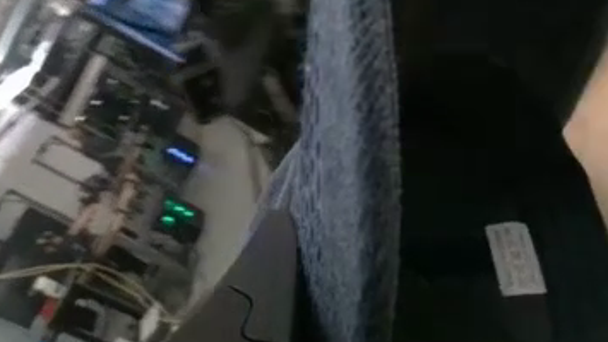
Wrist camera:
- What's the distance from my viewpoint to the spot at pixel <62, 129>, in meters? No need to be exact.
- 5.19m or so.
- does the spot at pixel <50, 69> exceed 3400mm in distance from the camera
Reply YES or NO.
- YES
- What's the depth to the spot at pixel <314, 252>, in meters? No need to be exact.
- About 0.08m from the camera.
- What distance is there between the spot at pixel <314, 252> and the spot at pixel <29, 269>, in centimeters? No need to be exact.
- It comes to 519cm.
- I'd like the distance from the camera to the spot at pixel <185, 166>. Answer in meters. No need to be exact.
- Roughly 5.56m from the viewpoint.
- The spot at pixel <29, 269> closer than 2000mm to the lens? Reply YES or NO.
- NO
